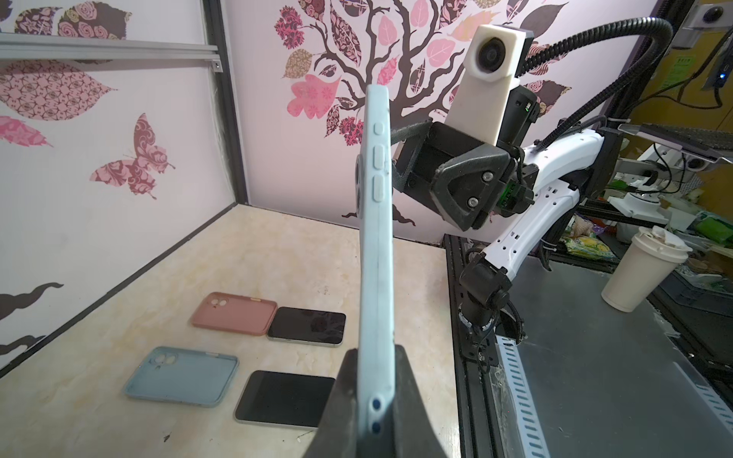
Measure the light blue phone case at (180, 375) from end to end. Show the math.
Actual size ~ 15.3 cm
Opposite edges: (135, 370), (229, 382)
Apparent size = sqrt((229 - 135)**2 + (382 - 370)**2) = 95 px
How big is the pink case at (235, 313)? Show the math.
Actual size ~ 15.5 cm
Opposite edges: (197, 307), (272, 319)
Apparent size = sqrt((272 - 197)**2 + (319 - 307)**2) = 76 px
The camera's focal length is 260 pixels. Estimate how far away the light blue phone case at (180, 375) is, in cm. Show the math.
Depth = focal length * actual size / apparent size = 260 * 15.3 / 95 = 41.9 cm
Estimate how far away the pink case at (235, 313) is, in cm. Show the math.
Depth = focal length * actual size / apparent size = 260 * 15.5 / 76 = 53.0 cm
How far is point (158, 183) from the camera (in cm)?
65.1
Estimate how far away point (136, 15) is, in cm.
52.8
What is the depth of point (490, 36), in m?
0.182
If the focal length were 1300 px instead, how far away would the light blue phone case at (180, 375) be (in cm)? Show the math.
Depth = focal length * actual size / apparent size = 1300 * 15.3 / 95 = 209.4 cm
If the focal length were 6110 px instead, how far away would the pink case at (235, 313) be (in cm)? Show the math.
Depth = focal length * actual size / apparent size = 6110 * 15.5 / 76 = 1246.1 cm
